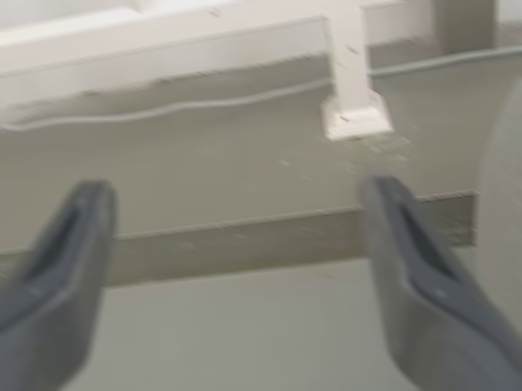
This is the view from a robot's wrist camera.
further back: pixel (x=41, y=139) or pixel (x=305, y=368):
Pixel (x=41, y=139).
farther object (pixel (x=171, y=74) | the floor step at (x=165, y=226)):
Pixel (x=171, y=74).
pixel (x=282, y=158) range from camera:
70.9 centimeters.
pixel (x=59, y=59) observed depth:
66.8 centimeters.
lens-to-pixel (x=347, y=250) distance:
65.6 centimeters.
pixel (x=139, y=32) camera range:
64.0 centimeters.
